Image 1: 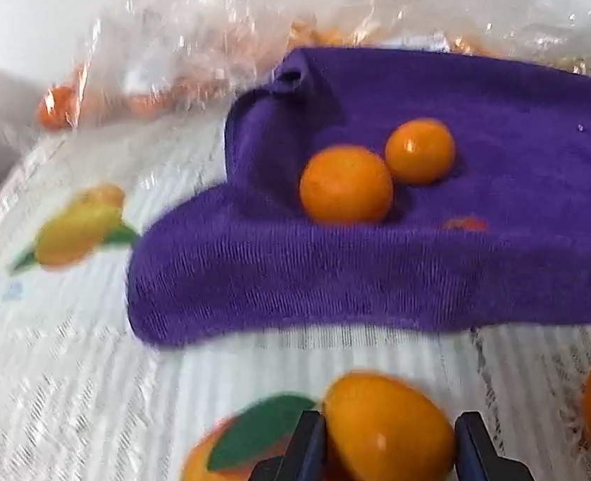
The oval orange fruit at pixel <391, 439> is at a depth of 3.8 inches.
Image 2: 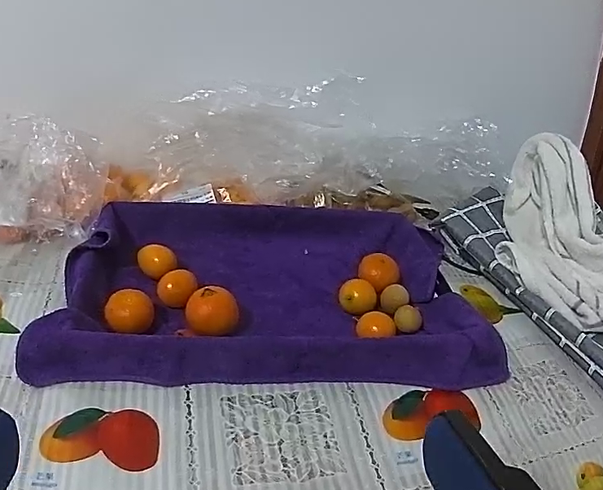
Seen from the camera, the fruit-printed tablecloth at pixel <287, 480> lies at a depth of 11.8 inches.
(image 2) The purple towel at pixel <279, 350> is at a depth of 14.1 inches.
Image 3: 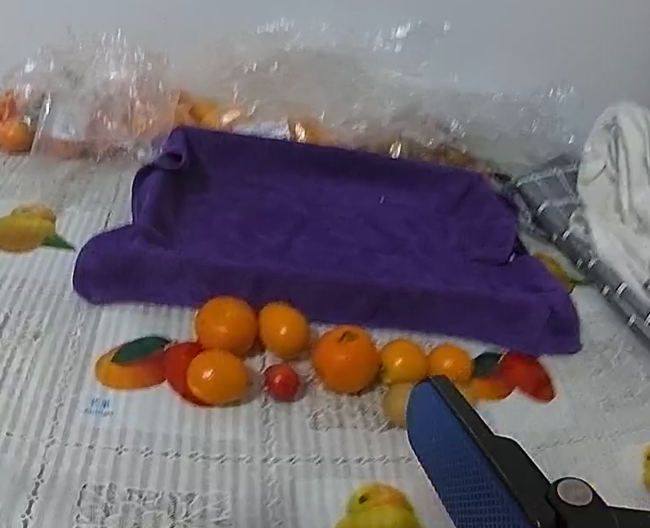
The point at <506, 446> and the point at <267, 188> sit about 16.7 inches from each other.
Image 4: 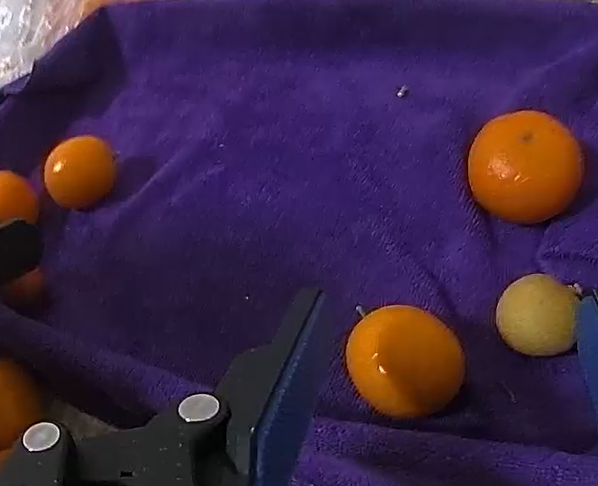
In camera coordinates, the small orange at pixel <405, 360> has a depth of 5.6 inches.
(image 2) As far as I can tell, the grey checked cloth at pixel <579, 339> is 16.7 inches from the camera.
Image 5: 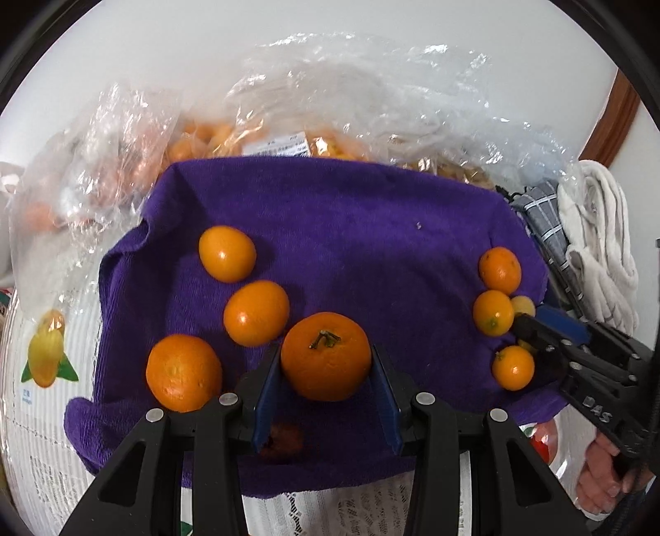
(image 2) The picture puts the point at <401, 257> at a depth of 20.5 inches.
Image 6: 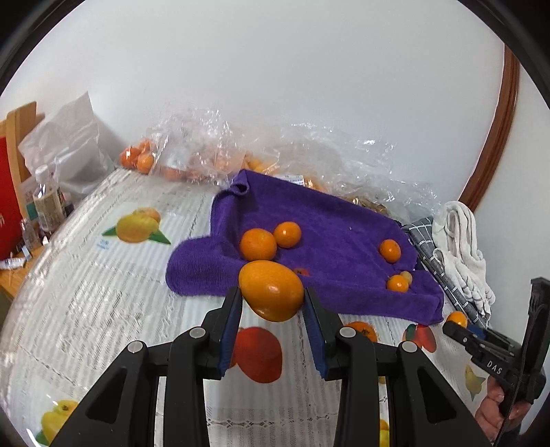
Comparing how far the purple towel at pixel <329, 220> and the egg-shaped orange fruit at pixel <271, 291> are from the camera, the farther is the purple towel.
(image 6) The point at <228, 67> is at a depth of 12.2 inches.
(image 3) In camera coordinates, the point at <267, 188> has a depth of 19.4 inches.
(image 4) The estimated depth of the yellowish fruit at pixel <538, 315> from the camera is 5.7 inches.
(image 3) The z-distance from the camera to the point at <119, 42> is 18.4 inches.
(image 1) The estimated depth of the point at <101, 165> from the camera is 10.5 inches.
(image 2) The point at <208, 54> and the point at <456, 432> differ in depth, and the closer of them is the point at <456, 432>.
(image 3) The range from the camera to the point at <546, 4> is 23.3 inches.
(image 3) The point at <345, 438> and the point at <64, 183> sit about 13.1 inches from each other.
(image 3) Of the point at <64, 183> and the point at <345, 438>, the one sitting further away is the point at <64, 183>.
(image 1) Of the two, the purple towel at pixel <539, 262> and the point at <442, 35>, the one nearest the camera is the purple towel at pixel <539, 262>.
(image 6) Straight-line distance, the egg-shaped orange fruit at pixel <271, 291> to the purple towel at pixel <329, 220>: 11.0 inches.
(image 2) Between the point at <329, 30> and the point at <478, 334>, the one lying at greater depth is the point at <329, 30>.
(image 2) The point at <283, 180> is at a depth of 21.6 inches.
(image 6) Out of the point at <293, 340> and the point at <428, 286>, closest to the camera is the point at <293, 340>.
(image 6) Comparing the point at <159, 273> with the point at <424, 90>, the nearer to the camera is the point at <159, 273>.
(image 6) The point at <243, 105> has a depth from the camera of 14.3 inches.
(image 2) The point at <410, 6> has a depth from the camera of 22.8 inches.
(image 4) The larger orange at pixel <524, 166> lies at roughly 6.6 inches from the camera.
